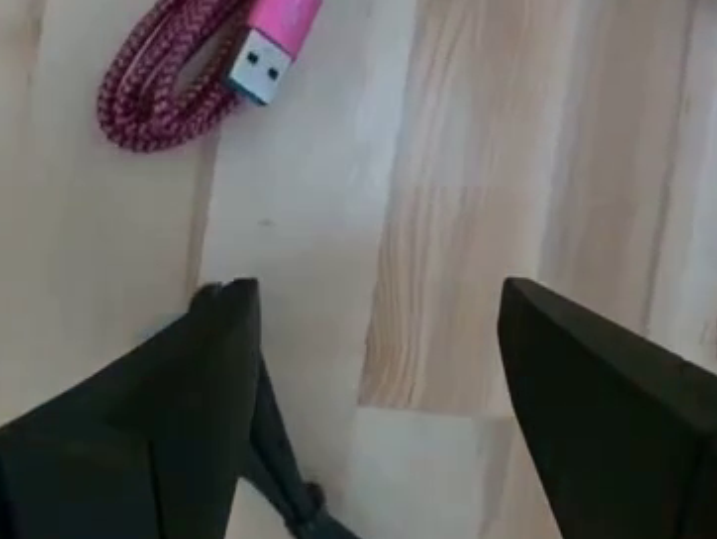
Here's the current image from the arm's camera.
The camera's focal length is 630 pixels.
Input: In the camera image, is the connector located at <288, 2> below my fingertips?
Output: no
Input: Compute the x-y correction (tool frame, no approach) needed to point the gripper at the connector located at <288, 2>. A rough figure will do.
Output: left by 2 cm, then up by 5 cm
